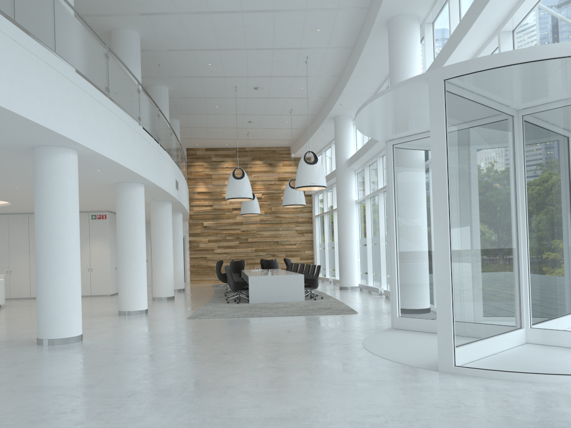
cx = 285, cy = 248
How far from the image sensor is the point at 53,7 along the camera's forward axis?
7027mm

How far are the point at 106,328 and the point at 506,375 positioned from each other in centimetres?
717

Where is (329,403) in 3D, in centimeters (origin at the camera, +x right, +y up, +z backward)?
(38, -133, -424)

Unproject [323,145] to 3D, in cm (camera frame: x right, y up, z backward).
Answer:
(168, 461, -2212)

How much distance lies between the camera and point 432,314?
25.2 ft

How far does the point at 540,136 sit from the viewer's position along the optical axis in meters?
4.69

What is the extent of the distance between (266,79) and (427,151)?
29.0ft

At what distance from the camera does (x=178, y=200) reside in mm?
15602

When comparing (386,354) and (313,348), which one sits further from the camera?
(313,348)

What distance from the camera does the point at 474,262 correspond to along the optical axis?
16.3 ft

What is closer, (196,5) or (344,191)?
(196,5)

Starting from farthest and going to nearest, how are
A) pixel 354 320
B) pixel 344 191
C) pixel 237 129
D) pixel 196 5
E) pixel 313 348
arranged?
pixel 237 129 → pixel 344 191 → pixel 196 5 → pixel 354 320 → pixel 313 348

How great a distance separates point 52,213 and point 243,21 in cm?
657

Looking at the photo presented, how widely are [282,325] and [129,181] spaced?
5.26 m

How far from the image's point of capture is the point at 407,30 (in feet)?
33.2

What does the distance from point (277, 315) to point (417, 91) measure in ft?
19.7

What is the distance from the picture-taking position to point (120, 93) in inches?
378

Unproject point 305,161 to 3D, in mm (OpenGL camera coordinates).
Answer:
(552, 2359, -13416)

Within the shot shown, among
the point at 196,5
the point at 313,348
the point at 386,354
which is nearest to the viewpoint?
the point at 386,354

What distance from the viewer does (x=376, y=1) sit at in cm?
1024

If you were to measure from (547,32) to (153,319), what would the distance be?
28.3 ft

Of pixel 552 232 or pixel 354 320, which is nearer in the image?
pixel 552 232

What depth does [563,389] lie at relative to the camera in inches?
174
